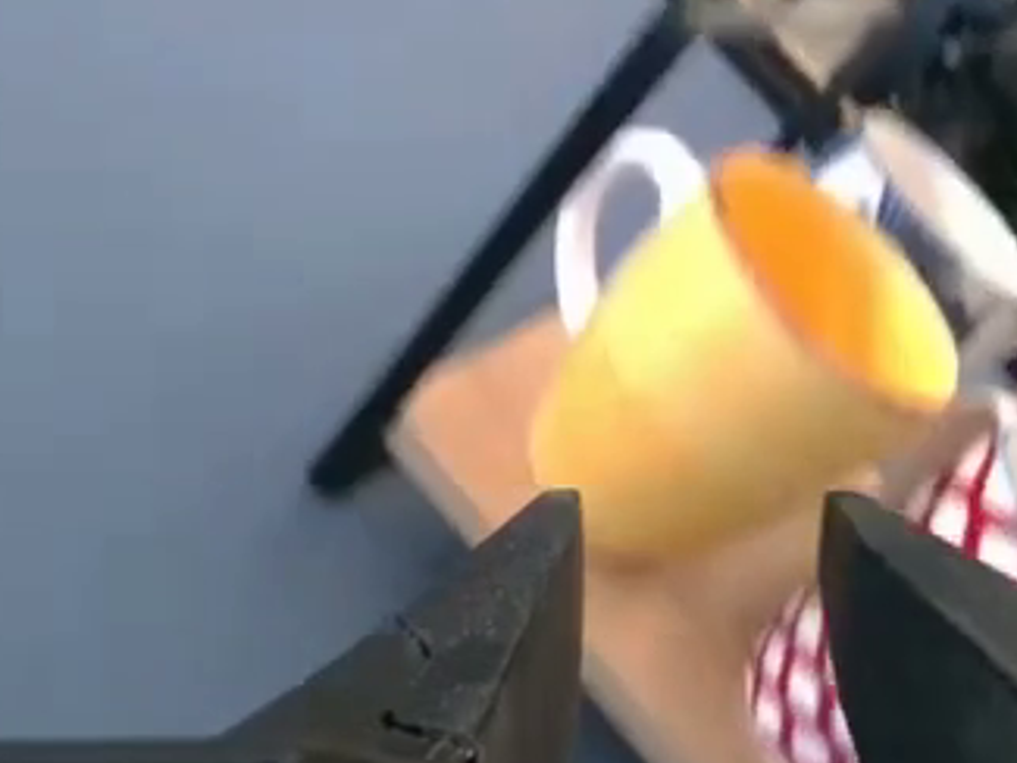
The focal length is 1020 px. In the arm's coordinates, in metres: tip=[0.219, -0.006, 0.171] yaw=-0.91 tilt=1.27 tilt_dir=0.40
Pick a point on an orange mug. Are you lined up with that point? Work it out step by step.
Orange mug: at (730, 364)
Going straight down, the gripper lands: below the image
Gap right in the image ≈ 0.059 m
Gap up in the image ≈ 0.102 m
Image right, in the arm's axes = (cos(yaw), sin(yaw)) = (cos(-0.91), sin(-0.91)) = (0.614, -0.790)
Image up, in the arm's axes = (-sin(yaw), cos(yaw)) = (0.790, 0.614)
Move = gap right * image right + gap up * image up = 0.059 * (0.614, -0.790) + 0.102 * (0.790, 0.614) = (0.117, 0.016) m
Goal = tip + move = (0.219, -0.006) + (0.117, 0.016) = (0.336, 0.010) m
Distance to move = sqrt(0.117^2 + 0.016^2) = 0.118 m
Lined up (within 0.02 m)? 0.118 >= 0.02, so no
